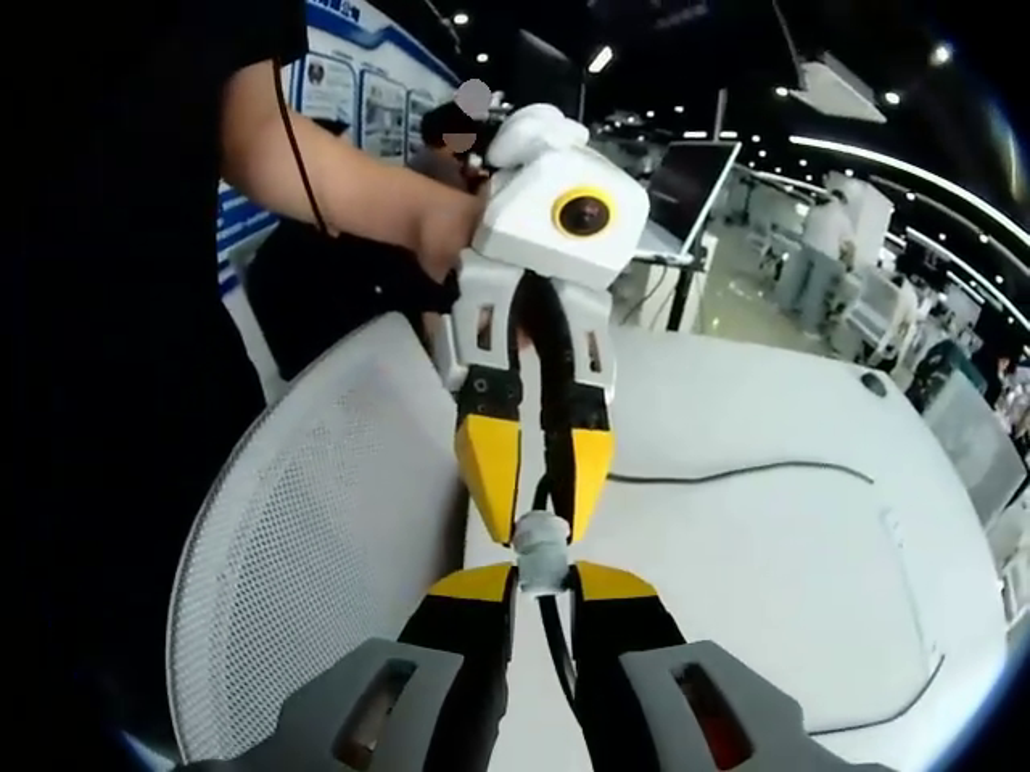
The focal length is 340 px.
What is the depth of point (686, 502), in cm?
31.9
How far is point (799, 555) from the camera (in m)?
0.258
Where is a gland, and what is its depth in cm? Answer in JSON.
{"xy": [543, 552], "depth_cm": 11.0}
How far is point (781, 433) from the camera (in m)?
0.406
